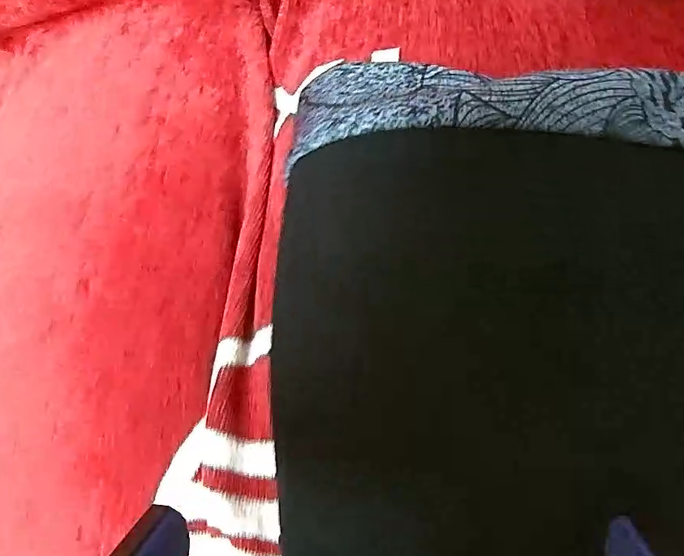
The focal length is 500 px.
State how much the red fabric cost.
The photo doesn't show the price of the red fabric, so I can't tell.

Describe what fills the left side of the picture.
It is a soft, plush-looking bright red fabric surface.

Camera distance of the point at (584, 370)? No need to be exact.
5 inches.

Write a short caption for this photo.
A black item with a patterned grey-blue edge lies on red and white fabric.

